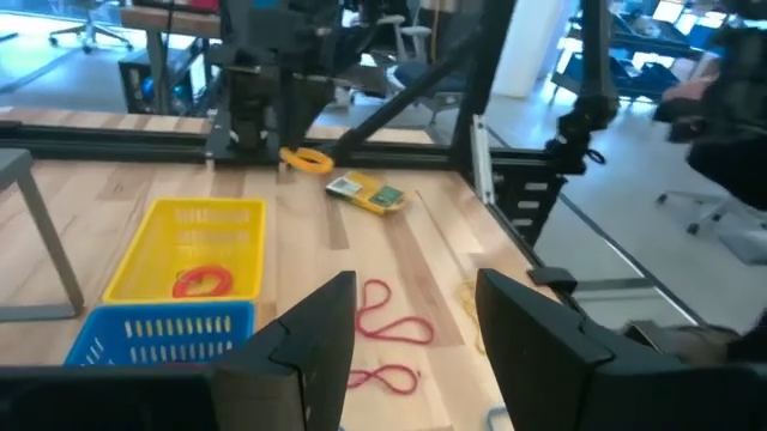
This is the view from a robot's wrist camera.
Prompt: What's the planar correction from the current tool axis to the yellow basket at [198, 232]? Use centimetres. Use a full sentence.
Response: To center the yellow basket at [198, 232] on the tool axis, the gripper moves 22 cm to the left and 10 cm down.

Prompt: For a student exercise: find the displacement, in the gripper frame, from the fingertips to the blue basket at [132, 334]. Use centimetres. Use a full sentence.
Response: The fingertips will meet the blue basket at [132, 334] after a gripper-frame move of 20 cm to the left, 13 cm down and 15 cm forward.

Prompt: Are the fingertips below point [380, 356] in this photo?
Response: No.

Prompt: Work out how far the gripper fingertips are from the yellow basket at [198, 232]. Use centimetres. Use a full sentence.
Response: The straight-line distance between the gripper tips and the yellow basket at [198, 232] is 38 cm.

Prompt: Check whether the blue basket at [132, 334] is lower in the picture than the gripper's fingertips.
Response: Yes.

